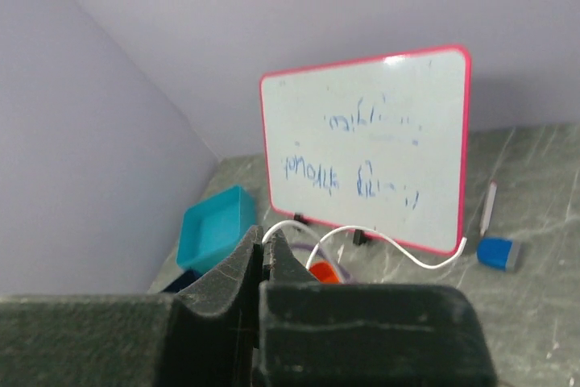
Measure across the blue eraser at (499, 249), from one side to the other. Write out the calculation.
Real size ≈ 4.6 cm
Edge pixels: (494, 268), (502, 238)
Apparent size = √((502 − 494)² + (268 − 238)²) = 31 px
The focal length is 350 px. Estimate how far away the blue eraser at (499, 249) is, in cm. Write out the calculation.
Depth = focal length × real size / apparent size = 350 × 4.6 / 31 = 51.9 cm
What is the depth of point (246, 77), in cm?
81.0
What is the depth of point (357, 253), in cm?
65.0
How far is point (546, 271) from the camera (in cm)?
47.9
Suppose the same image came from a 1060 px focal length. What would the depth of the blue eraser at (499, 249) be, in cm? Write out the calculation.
Depth = focal length × real size / apparent size = 1060 × 4.6 / 31 = 157.3 cm
